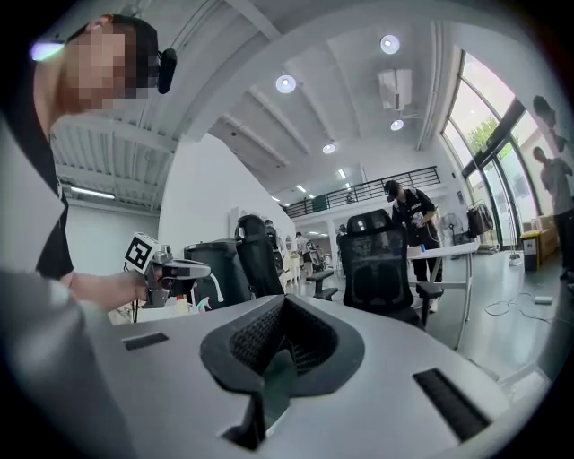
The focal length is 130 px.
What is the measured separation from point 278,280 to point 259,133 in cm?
609.4

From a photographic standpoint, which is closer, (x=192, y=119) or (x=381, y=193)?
(x=192, y=119)

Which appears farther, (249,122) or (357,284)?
(249,122)

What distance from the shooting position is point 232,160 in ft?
9.83

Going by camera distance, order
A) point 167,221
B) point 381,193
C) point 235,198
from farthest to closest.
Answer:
point 381,193, point 235,198, point 167,221

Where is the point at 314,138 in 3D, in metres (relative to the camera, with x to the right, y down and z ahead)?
(1.280, -4.132, 5.474)

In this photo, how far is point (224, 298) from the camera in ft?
3.25

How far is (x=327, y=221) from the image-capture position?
5762 millimetres

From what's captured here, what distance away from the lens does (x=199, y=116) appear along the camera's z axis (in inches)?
41.37

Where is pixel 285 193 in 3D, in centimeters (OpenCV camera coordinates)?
(-3.6, -189.5, 706.7)

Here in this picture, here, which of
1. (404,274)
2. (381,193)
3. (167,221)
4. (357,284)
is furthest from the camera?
(381,193)

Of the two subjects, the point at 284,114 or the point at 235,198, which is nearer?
the point at 235,198

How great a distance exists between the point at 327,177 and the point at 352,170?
3.929 feet

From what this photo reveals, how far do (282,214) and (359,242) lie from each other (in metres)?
3.60

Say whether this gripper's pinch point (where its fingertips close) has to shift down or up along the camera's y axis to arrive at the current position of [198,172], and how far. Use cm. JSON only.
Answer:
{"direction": "up", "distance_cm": 76.2}

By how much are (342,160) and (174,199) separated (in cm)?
648.8

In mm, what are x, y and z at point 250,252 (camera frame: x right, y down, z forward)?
(-220, 146, 818)

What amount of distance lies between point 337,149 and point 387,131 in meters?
2.44

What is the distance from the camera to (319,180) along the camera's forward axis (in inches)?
251.36

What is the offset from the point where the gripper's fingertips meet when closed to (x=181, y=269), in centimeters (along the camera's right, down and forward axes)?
(-20.6, 3.0, 12.4)

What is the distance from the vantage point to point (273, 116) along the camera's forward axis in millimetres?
4279

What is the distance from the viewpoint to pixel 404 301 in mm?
668

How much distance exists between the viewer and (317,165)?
20.184 feet

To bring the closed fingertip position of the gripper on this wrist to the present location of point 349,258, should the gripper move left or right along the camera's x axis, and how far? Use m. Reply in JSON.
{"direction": "right", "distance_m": 0.496}

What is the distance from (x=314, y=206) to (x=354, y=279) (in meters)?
5.73

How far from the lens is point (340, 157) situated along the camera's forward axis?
5.63 metres

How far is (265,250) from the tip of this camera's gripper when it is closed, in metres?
0.62
